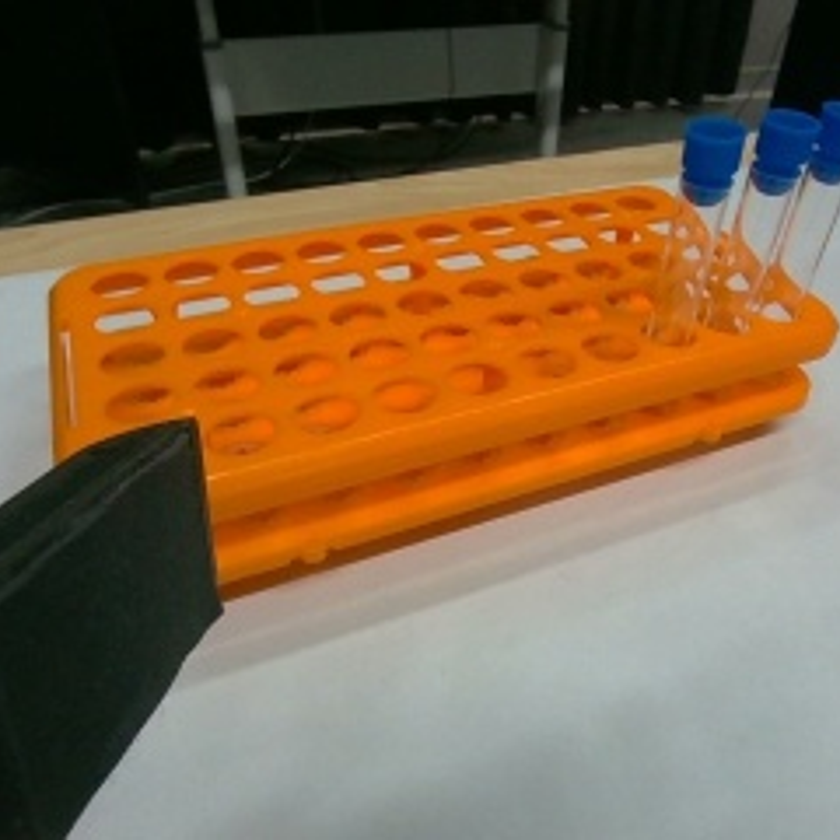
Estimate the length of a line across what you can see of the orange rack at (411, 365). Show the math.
Actual size: about 24.0 cm
Edge pixels: (58, 441), (832, 318)
Apparent size = sqrt((832 - 58)^2 + (441 - 318)^2) = 784 px
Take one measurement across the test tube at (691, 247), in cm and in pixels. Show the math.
Actual size: about 6.8 cm
Edge pixels: (672, 345), (718, 118)
Apparent size = sqrt((718 - 672)^2 + (345 - 118)^2) = 232 px
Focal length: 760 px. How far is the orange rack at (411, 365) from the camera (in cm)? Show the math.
Distance = focal length * actual size / apparent size = 760 * 24.0 / 784 = 23.3 cm
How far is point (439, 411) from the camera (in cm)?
21.1
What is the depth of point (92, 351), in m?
0.222
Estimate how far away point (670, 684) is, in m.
0.203
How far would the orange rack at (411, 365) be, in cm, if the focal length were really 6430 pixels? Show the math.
Distance = focal length * actual size / apparent size = 6430 * 24.0 / 784 = 196.8 cm
